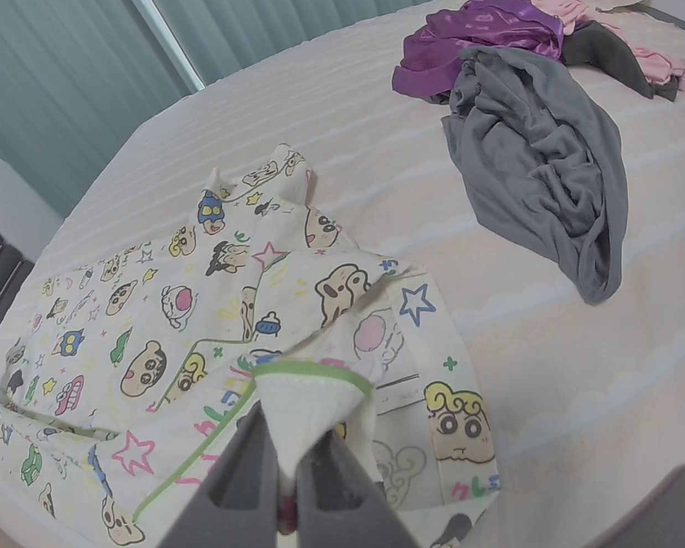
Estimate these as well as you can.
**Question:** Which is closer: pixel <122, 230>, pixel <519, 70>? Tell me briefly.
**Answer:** Looking at pixel <122, 230> and pixel <519, 70>, what sits nearer the lens is pixel <519, 70>.

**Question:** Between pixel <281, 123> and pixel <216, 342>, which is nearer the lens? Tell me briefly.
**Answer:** Of pixel <281, 123> and pixel <216, 342>, the one nearer the lens is pixel <216, 342>.

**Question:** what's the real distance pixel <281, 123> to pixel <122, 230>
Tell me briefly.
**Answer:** Pixel <122, 230> lies at a distance from pixel <281, 123> of about 13.2 in.

